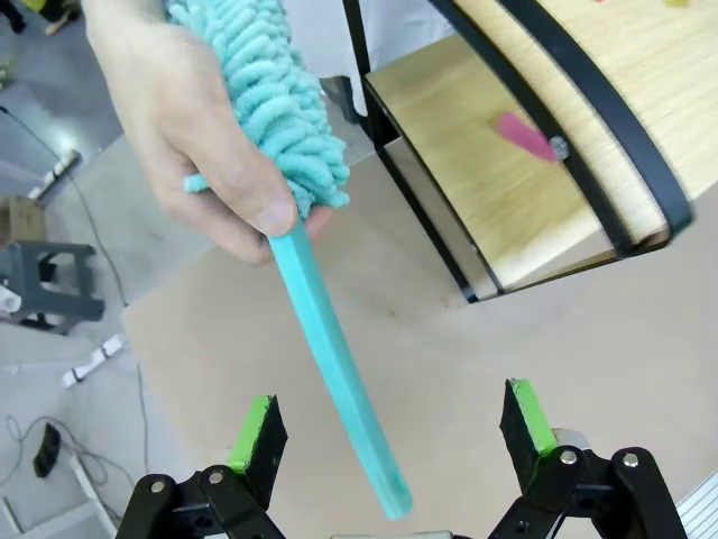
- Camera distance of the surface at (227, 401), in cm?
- ~45cm
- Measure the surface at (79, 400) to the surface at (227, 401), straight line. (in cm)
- ~152cm
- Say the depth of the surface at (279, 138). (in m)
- ~0.14m
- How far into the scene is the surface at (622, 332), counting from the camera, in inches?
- ~16in
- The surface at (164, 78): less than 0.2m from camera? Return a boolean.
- True
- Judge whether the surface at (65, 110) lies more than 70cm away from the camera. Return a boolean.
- True
